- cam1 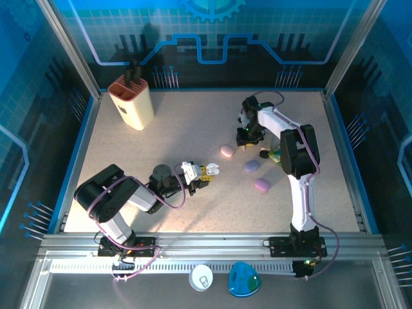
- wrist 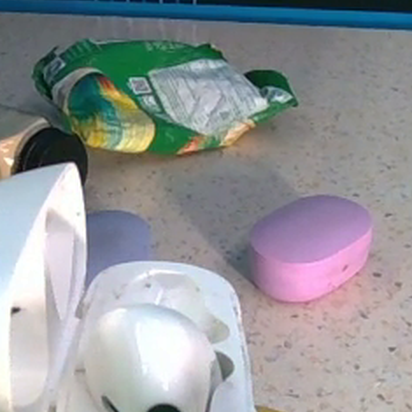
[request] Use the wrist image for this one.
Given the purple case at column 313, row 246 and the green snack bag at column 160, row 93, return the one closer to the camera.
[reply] The purple case.
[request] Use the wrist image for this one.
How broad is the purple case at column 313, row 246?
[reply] 5.1 cm.
